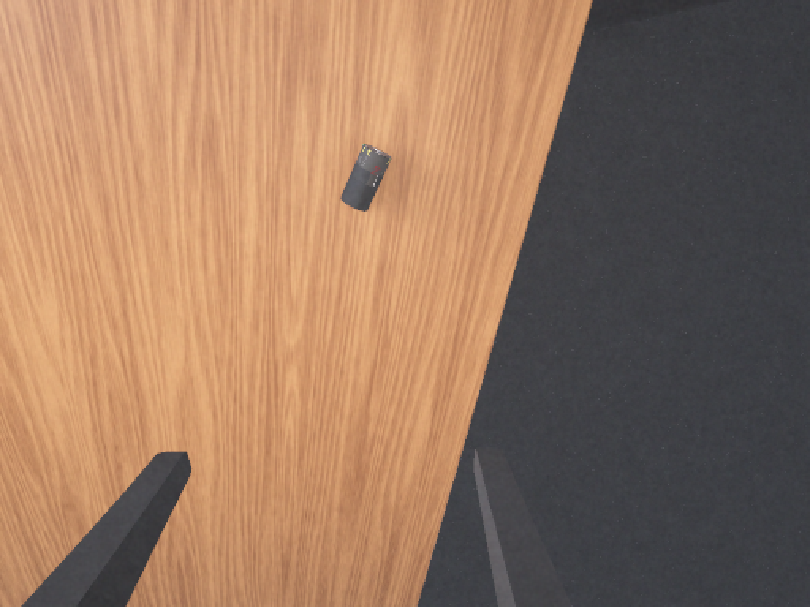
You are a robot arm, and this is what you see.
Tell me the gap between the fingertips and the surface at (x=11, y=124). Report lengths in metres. 0.44 metres
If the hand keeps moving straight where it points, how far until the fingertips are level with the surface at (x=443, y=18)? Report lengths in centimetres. 32 centimetres
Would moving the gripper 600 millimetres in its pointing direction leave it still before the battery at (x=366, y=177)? No
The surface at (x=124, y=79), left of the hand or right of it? Left
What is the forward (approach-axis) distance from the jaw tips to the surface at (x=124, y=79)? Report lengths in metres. 0.32 metres
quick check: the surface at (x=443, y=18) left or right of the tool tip Right
